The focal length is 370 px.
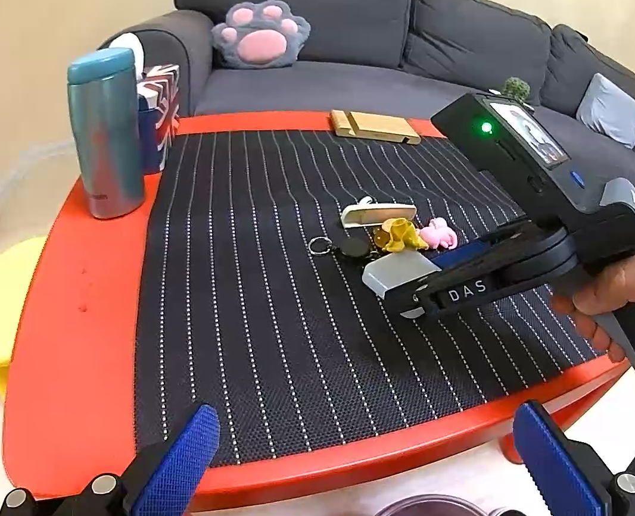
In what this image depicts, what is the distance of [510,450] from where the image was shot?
0.601 meters

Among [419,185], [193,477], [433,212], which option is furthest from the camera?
[419,185]

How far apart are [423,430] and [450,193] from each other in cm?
30.3

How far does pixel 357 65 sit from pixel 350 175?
922mm

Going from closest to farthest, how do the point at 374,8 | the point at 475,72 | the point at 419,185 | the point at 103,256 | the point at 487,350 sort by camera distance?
the point at 487,350, the point at 103,256, the point at 419,185, the point at 374,8, the point at 475,72

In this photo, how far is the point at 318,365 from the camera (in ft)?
0.737

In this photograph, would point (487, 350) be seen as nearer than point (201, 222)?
Yes

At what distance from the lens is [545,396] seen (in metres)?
0.214

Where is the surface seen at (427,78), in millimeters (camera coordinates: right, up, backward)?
(365, 655, -1157)

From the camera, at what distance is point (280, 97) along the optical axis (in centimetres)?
74.3

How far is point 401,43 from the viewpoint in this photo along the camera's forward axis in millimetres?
1135

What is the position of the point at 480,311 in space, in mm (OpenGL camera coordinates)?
(132, -42, -274)

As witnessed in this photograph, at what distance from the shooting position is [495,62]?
1.142 meters

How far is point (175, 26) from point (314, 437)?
0.801m

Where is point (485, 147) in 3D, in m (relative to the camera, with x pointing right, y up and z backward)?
(0.077, 0.055, -0.155)

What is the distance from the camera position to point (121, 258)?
0.283 metres

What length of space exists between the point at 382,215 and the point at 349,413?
19.4cm

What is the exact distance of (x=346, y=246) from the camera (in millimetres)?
303

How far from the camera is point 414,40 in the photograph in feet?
3.708

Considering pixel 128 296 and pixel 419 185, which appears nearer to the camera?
pixel 128 296

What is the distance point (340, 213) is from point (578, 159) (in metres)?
1.030

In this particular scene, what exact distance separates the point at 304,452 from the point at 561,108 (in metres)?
1.717

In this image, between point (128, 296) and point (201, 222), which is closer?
point (128, 296)
